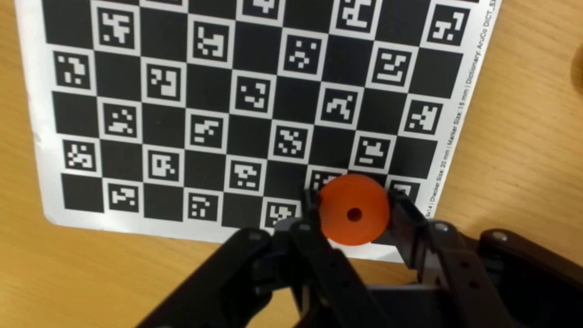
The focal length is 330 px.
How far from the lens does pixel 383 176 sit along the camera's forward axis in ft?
0.543

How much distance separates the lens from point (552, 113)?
159 mm

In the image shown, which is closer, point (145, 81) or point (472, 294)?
point (472, 294)

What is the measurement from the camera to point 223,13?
0.460 ft

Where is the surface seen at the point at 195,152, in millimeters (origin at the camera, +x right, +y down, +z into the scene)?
(-47, -7, 161)

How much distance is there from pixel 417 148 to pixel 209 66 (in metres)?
0.104

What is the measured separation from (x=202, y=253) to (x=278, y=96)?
0.350 ft

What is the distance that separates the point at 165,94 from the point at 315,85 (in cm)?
6.8

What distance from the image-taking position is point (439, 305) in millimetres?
89

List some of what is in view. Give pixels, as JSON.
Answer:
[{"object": "orange ring", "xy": [355, 210]}]

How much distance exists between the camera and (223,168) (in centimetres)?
16.4

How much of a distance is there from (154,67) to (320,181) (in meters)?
0.092

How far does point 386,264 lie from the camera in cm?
19.4

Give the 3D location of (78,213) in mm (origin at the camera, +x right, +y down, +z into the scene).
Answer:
(-110, 24, 172)

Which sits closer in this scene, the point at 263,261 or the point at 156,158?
the point at 263,261

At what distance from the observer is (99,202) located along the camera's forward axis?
0.170 meters

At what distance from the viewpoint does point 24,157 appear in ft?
0.603
